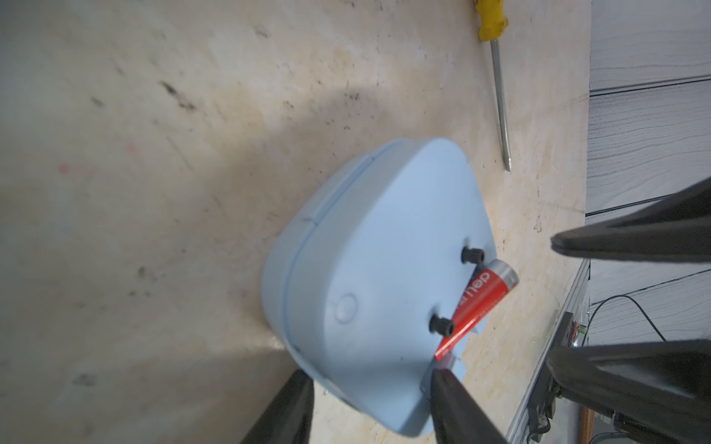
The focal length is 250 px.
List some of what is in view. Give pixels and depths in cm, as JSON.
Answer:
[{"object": "yellow-handled screwdriver", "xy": [499, 96], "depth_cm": 18.0}, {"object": "red battery", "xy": [481, 295], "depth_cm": 10.0}]

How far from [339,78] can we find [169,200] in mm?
70

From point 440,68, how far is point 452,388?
14.3 centimetres

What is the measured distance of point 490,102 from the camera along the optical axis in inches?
7.04

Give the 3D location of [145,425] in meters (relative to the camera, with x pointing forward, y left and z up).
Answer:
(0.065, 0.058, -0.047)

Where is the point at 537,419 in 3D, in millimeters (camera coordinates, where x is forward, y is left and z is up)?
(304, -213, -211)

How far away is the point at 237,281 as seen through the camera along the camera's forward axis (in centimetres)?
7.7

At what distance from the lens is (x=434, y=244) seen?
8.3 cm

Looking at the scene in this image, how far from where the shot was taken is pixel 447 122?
0.145m

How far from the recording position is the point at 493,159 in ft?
0.620

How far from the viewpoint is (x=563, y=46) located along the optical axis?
0.288 m

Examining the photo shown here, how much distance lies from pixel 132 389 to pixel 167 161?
0.055 metres

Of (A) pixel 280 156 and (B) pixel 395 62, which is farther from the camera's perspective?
(B) pixel 395 62

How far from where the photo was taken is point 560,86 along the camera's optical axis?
29.3 centimetres

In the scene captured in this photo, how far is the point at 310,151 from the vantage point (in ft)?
0.292

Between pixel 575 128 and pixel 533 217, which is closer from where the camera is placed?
pixel 533 217

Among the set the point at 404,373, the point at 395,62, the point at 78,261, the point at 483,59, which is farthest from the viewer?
the point at 483,59
